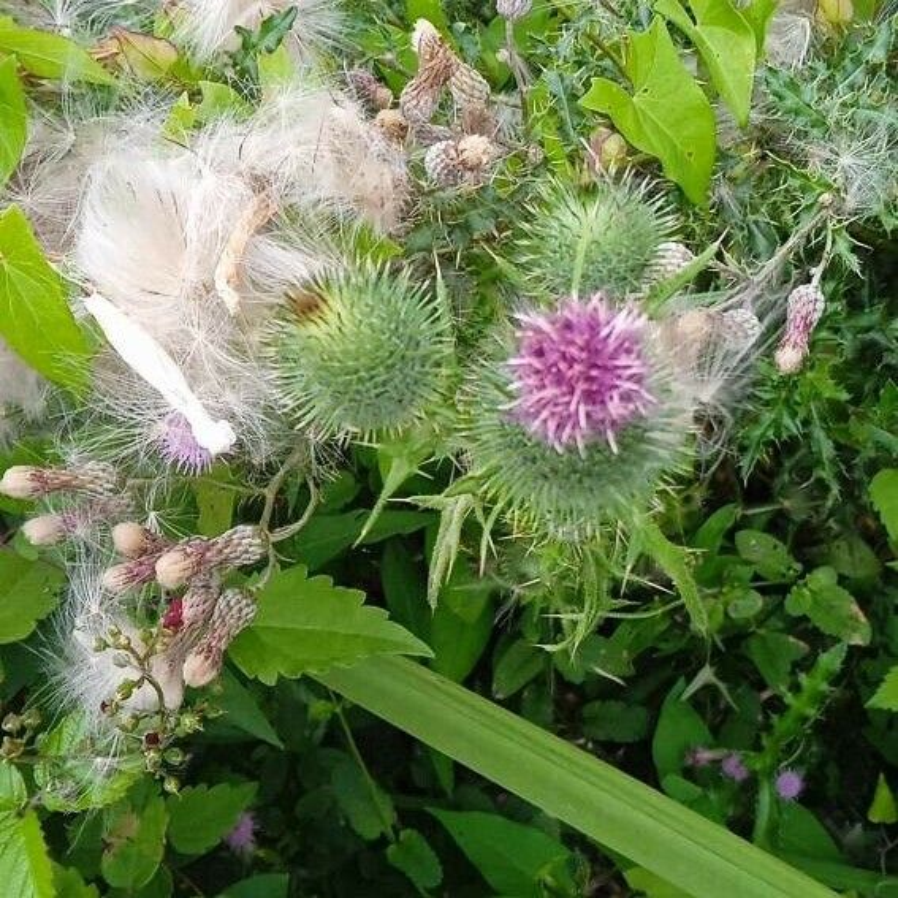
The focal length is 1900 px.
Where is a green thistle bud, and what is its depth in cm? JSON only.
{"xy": [363, 352], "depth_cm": 34.9}
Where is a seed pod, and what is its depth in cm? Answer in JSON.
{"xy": [209, 555], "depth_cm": 36.5}
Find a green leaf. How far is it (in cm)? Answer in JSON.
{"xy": [569, 781], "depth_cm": 39.1}
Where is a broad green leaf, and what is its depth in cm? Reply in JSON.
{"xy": [314, 629], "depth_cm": 38.1}
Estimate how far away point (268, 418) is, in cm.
39.7
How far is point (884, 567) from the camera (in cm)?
46.0
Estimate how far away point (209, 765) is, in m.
0.465
